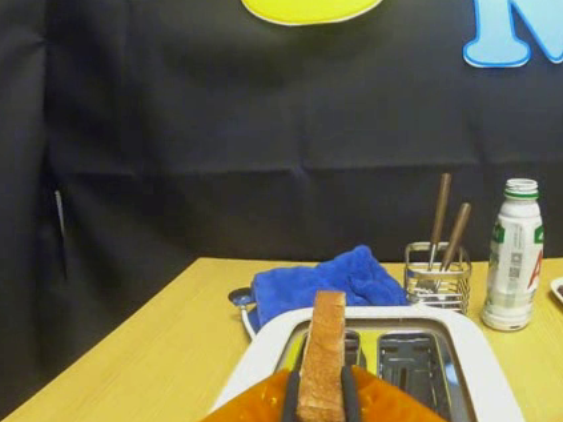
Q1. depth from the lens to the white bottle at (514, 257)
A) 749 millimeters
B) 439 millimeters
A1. B

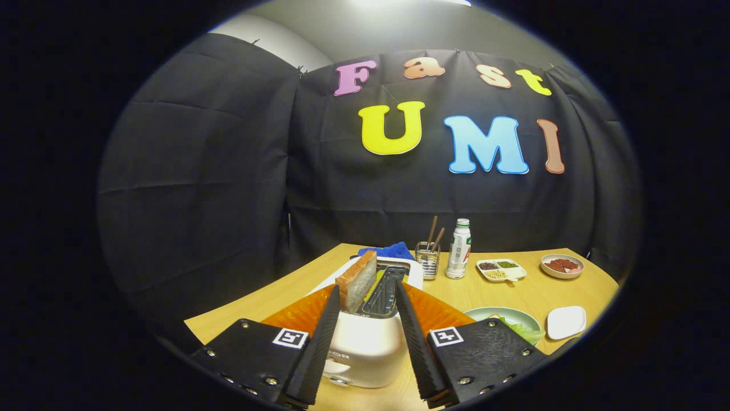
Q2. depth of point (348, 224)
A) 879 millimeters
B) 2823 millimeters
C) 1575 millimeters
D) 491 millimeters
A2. A

